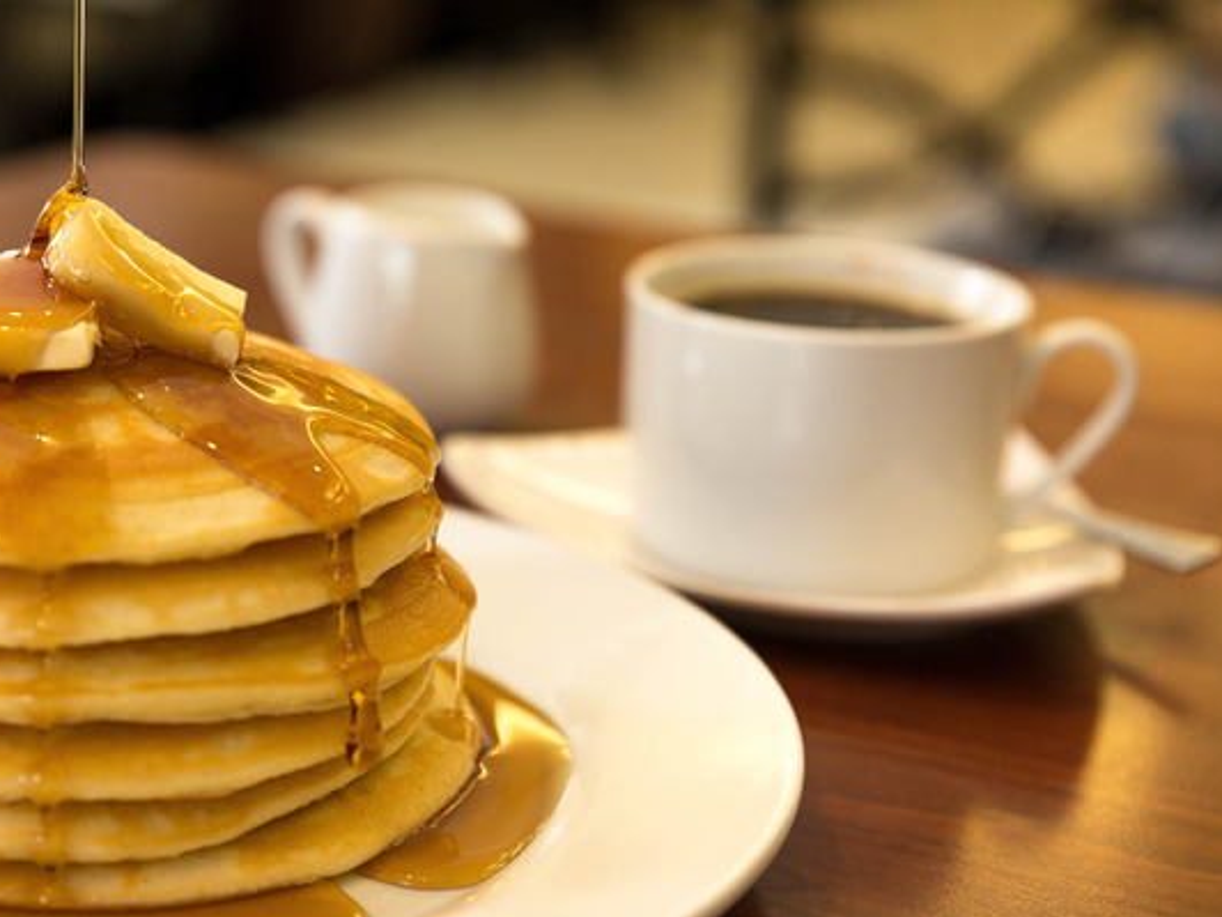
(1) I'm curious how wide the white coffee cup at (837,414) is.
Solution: 7.5 cm
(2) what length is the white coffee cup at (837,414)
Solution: 10.6 cm
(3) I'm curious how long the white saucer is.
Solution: 15.5 cm
